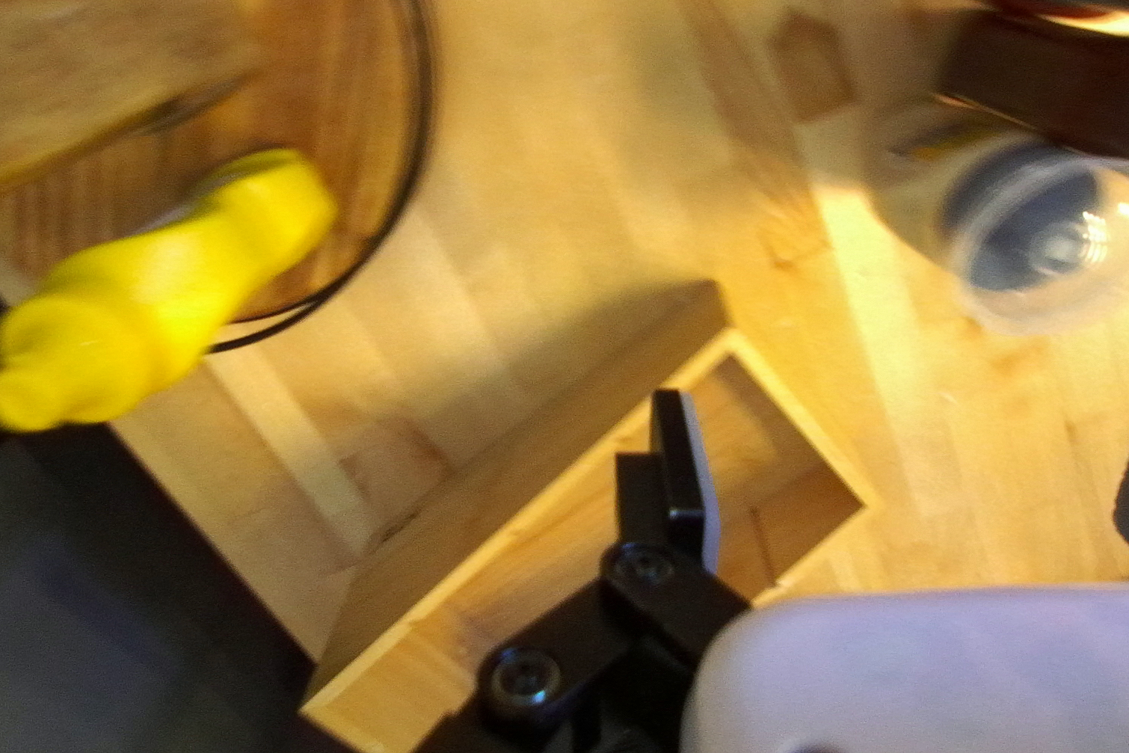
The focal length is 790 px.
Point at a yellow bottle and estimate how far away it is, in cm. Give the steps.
Position in the image: (108, 336)
Edge pixels: (116, 240), (194, 364)
Size in the image = sqrt((194 - 116)^2 + (364 - 240)^2) = 146 px
True size ≈ 4.2 cm
Distance = focal length * true size / size in the image = 790 * 4.2 / 146 = 22.7 cm
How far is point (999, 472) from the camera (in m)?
0.43
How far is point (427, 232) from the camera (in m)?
0.37
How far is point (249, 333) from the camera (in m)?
0.39
